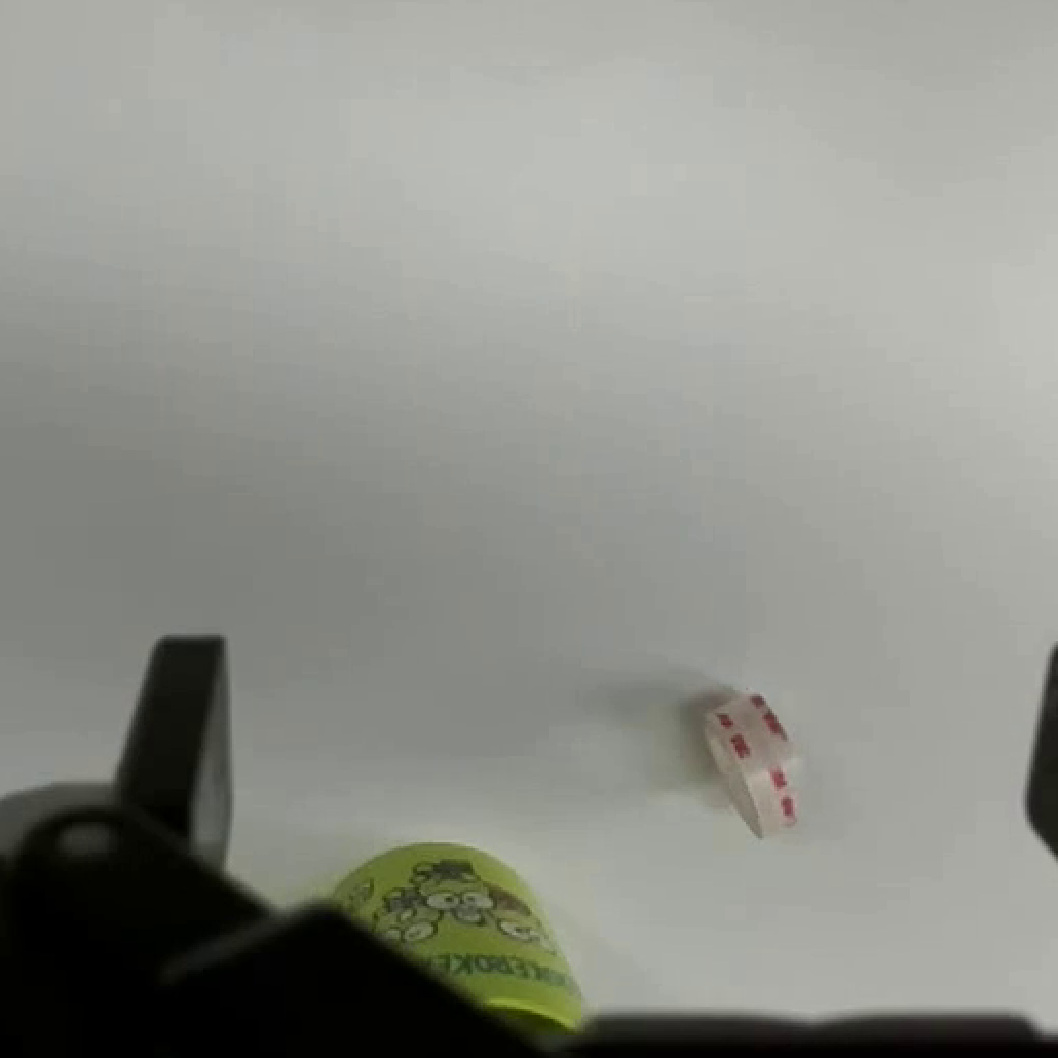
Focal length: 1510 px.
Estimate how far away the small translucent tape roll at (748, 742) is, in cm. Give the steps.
Actual size ≈ 4.3 cm
Edge pixels: (726, 701), (789, 826)
Size in pixels = √((789 - 726)² + (826 - 701)²) = 140 px
Distance = focal length × actual size / size in pixels = 1510 × 4.3 / 140 = 46.4 cm
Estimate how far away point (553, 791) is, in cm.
51.1
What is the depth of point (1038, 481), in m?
0.499
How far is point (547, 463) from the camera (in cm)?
47.9
